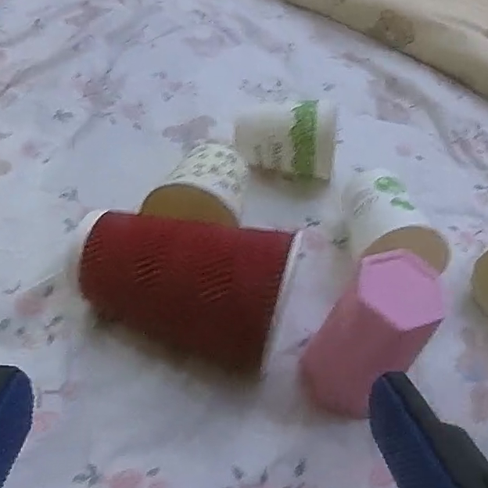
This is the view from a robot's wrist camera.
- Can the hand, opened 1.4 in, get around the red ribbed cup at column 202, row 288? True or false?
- false
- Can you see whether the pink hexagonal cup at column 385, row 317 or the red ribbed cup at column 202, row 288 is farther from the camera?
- the red ribbed cup
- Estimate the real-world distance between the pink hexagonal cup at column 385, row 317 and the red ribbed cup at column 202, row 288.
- 95 mm
